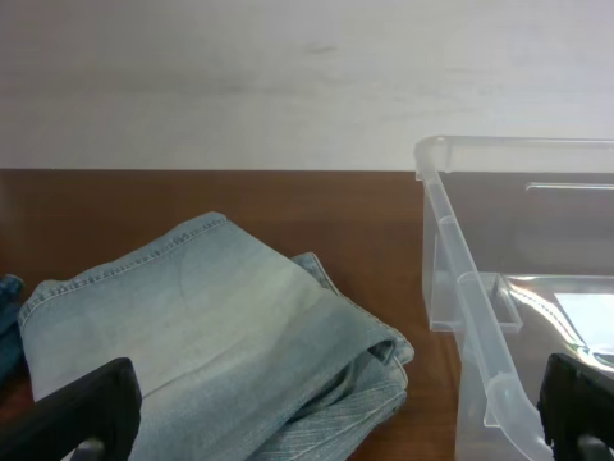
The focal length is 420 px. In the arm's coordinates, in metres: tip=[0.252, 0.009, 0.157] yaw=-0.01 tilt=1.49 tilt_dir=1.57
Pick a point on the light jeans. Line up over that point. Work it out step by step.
Light jeans: pixel (189, 334)
Spot straight below the gripper: below the picture
Gap right in the picture: about -0.111 m
Gap up in the picture: about 0.154 m
Picture right, in the arm's axes = (cos(yaw), sin(yaw)) = (cos(-0.01), sin(-0.01)) = (1.000, -0.010)
Picture up, in the arm's axes = (-sin(yaw), cos(yaw)) = (0.010, 1.000)
Move = gap right * picture right + gap up * picture up = -0.111 * (1.000, -0.010) + 0.154 * (0.010, 1.000) = (-0.109, 0.155) m
Target = tip + move = (0.252, 0.009) + (-0.109, 0.155) = (0.143, 0.164) m
Distance to move = sqrt((-0.109)^2 + 0.155^2) = 0.189 m
Lined up already (within 0.02 m)? 0.189 >= 0.02, so no
